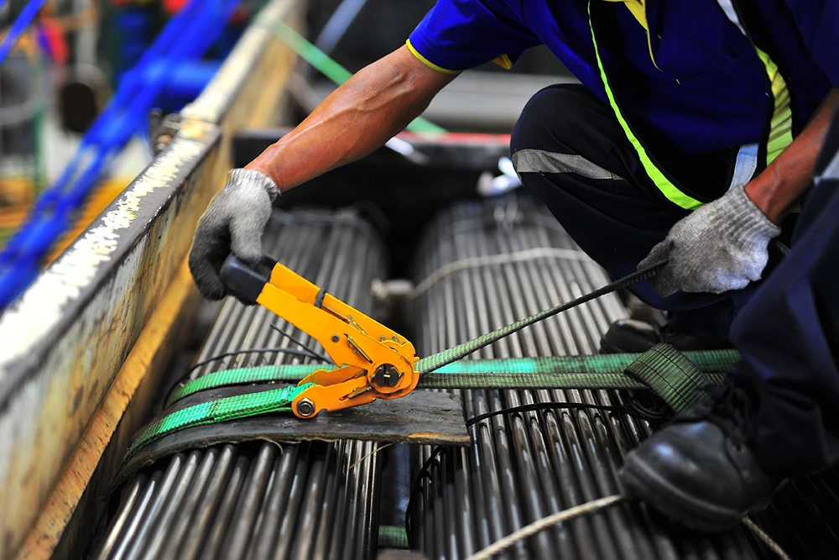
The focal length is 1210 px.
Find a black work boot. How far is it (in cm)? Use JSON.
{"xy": [702, 464], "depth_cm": 137.0}
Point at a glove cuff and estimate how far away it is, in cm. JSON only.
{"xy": [747, 219], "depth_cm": 151.2}
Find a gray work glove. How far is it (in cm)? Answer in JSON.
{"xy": [715, 248], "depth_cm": 153.5}
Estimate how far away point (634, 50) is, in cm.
166.2
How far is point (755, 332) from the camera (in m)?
1.380
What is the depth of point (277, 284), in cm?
150.9
